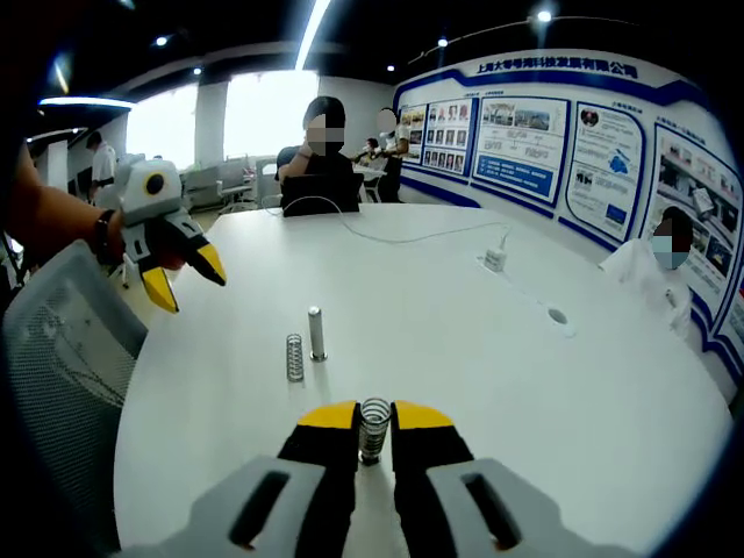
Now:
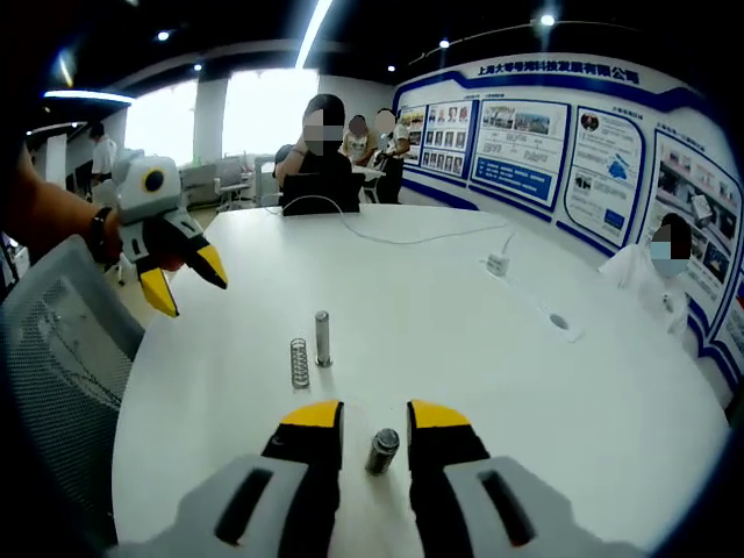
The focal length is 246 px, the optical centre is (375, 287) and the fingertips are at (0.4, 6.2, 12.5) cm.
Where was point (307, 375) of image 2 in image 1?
[302, 369]
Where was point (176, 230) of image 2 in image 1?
[176, 231]
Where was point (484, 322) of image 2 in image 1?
[478, 318]
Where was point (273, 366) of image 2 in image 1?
[269, 361]
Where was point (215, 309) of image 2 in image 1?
[215, 306]
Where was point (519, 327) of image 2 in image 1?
[514, 323]
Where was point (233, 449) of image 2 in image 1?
[236, 448]
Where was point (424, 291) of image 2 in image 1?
[420, 287]
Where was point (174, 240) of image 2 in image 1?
[175, 240]
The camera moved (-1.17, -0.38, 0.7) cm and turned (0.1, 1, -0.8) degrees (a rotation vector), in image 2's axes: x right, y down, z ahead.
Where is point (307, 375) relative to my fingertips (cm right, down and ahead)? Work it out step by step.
Same point in image 1: (302, 369)
Lens distortion: small
With the camera's turn undone = (302, 369) rotated by (-0.1, -1, 0.8) degrees = (296, 369)
Parallax in x = 296 - 307 = -11 px
Pixels from centre = 296 - 375 = -79 px
Depth = (focal length * move right - pixels from centre * move ahead) / parallax = (246 * (-1.17) - (-79) * 0.7) / (-11) = (-287.82 - (-55.3)) / (-11) = -232.52 / (-11) = 21.1 cm
Right of the camera: about -6.3 cm
Down from the camera: about 8.2 cm
Offset = (right, down, depth) - fingertips = (-6.3, 8.2, 21.1) - (0.4, 6.2, 12.5) = (-6.7, 2.0, 8.6) cm
Between the fingers? no
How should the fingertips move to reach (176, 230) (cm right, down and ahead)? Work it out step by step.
Same point in image 1: (176, 231)
Lens distortion: too large to triangulate
Depth by eye: about 17.9 cm
Right of the camera: about -19.8 cm
Down from the camera: about -5.7 cm
Offset = (right, down, depth) - fingertips = (-19.8, -5.7, 17.9) - (0.4, 6.2, 12.5) = (-20.2, -11.9, 5.4) cm
Between the fingers? no
